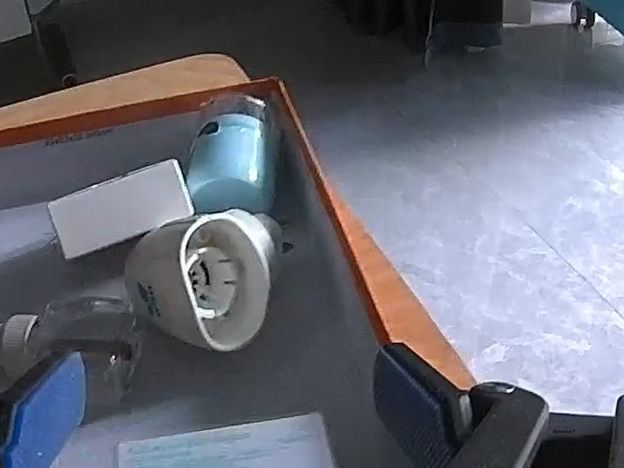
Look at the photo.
Is the long white carton located at (122, 210) wider than a width of 1.1 cm? Yes or no?
Yes.
answer left or right: which way must the long white carton located at (122, 210) move to be horizontally centred in the image?
Right.
